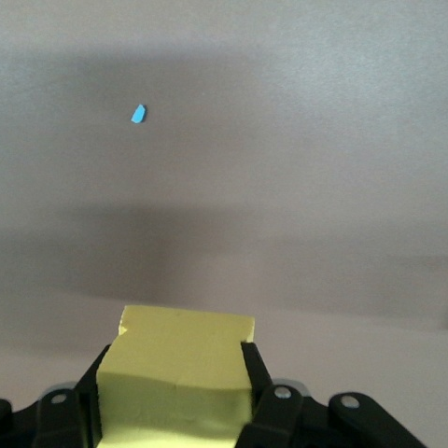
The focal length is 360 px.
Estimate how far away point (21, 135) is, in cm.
25.7
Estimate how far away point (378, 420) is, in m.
0.098
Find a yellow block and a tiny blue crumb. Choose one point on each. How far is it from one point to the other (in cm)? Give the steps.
Yellow block: pixel (175, 383), depth ≈ 12.2 cm
Tiny blue crumb: pixel (139, 116), depth ≈ 24.3 cm
Offset across the image ≈ 13.2 cm
Depth offset = 24.3 - 12.2 = 12.1 cm
Distance = sqrt(offset across the image^2 + depth offset^2) = sqrt(13.2^2 + 12.1^2) = 17.9 cm
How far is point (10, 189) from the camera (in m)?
0.273
